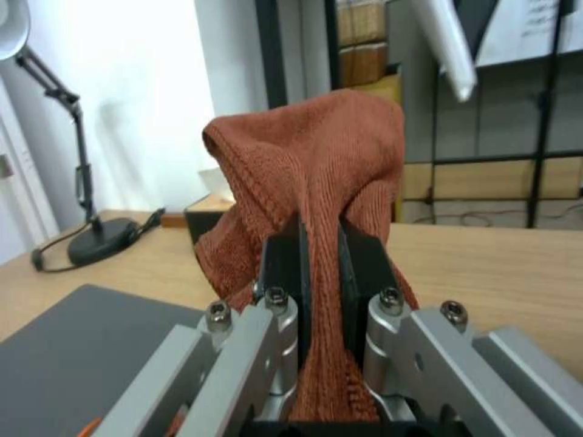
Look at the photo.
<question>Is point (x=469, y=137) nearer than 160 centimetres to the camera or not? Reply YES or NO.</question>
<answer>NO</answer>
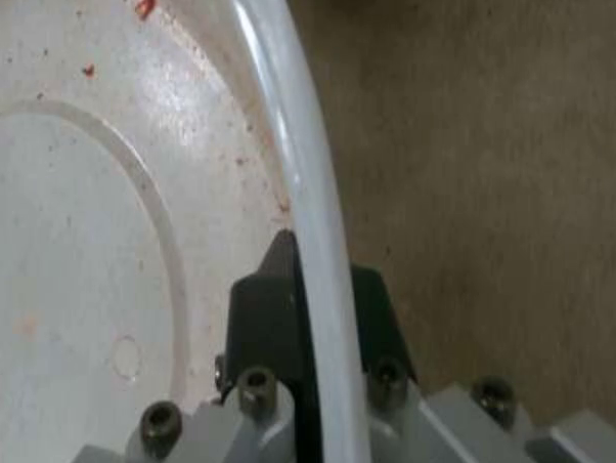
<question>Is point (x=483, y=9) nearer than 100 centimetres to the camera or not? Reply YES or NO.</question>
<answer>YES</answer>
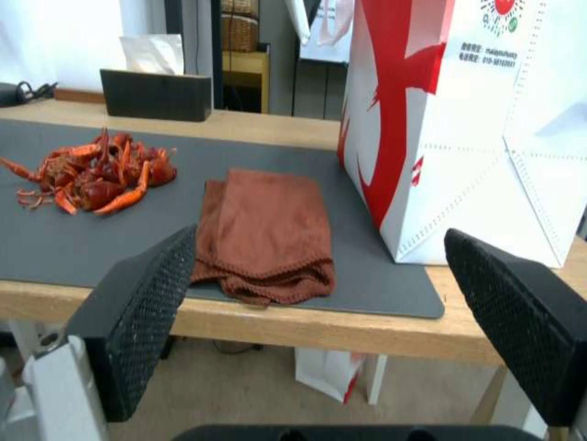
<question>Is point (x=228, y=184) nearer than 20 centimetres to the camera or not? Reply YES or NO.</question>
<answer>NO</answer>
